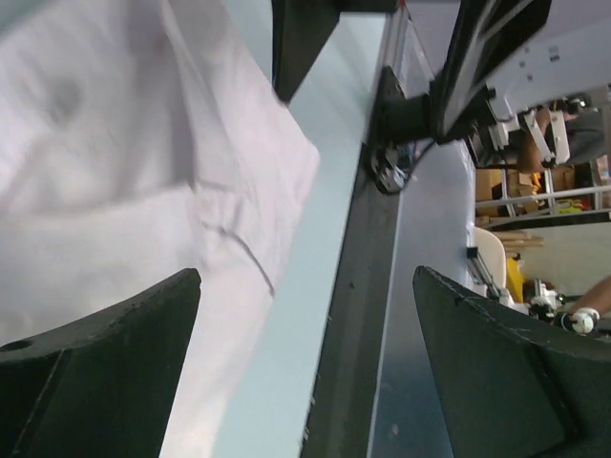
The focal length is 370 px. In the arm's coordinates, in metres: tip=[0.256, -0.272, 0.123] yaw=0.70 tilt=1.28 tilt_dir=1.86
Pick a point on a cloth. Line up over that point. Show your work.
Cloth: at (156, 159)
Where the gripper would land: (145, 286)
Gap right in the picture ~ 0.001 m
Gap up in the picture ~ 0.079 m
Picture right, in the arm's axes = (cos(yaw), sin(yaw)) = (cos(0.70), sin(0.70)) = (0.765, 0.644)
Picture up, in the arm's axes = (-sin(yaw), cos(yaw)) = (-0.644, 0.765)
Move = gap right * picture right + gap up * picture up = 0.001 * (0.765, 0.644) + 0.079 * (-0.644, 0.765) = (-0.050, 0.061) m
Target = tip + move = (0.256, -0.272) + (-0.050, 0.061) = (0.206, -0.211) m
Distance to move = sqrt((-0.050)**2 + 0.061**2) = 0.079 m
Lined up to begin with (within 0.02 m)? 0.079 >= 0.02, so no
